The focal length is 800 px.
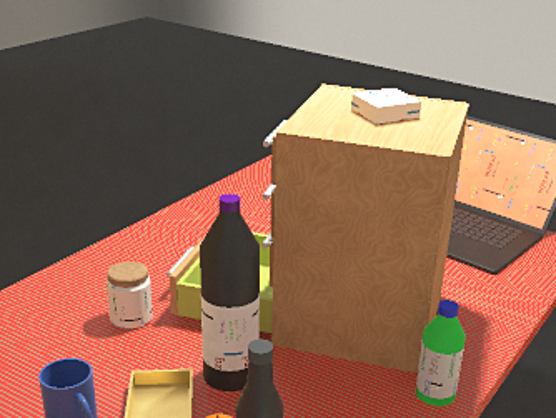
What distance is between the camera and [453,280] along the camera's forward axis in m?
1.560

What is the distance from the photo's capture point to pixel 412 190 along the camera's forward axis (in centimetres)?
115.6

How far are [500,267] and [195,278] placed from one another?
619mm

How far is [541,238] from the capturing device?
5.674 ft

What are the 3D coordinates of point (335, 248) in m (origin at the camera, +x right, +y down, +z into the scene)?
(0.090, 0.062, 1.235)

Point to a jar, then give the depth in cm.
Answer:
[129, 295], 135.0 cm

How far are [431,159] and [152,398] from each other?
1.812 feet

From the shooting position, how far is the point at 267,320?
135.3 centimetres

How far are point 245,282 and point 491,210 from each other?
0.854 meters

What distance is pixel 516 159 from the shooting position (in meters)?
1.809

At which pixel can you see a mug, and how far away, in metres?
[70,402], 1.101 metres

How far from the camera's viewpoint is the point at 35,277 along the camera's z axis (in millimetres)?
1537

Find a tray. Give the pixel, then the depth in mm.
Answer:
(158,410), 1184 mm

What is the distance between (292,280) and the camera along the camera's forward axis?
1.283 m

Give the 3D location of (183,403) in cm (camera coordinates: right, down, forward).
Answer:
(-14.2, 29.6, 119.9)

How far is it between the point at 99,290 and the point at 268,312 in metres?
0.352

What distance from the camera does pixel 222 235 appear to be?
1.136 meters
